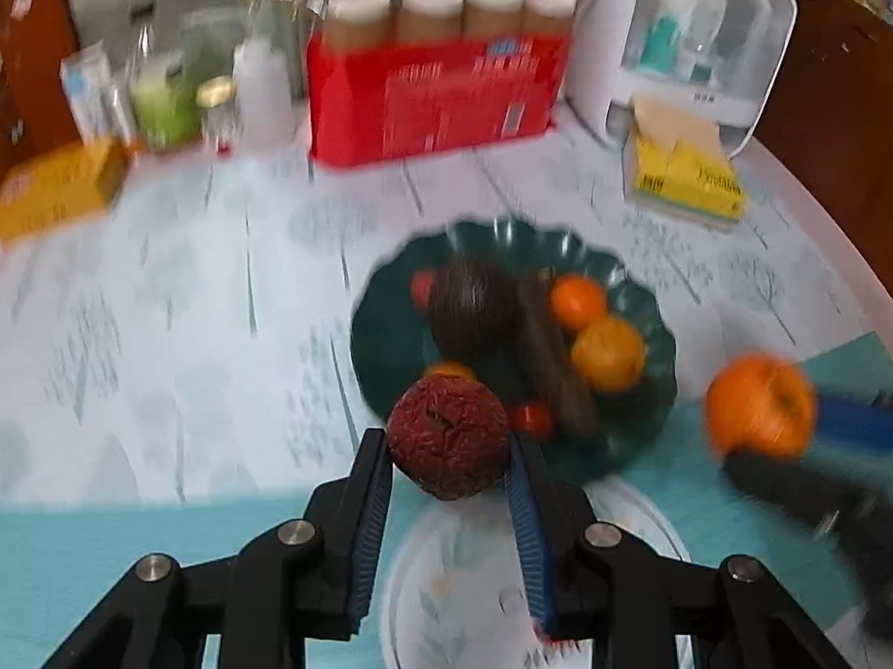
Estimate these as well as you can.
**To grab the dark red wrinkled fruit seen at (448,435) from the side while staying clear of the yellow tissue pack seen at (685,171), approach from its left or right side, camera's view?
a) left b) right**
a)

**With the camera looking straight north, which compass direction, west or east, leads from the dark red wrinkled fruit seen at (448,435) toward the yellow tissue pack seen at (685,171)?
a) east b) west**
a)

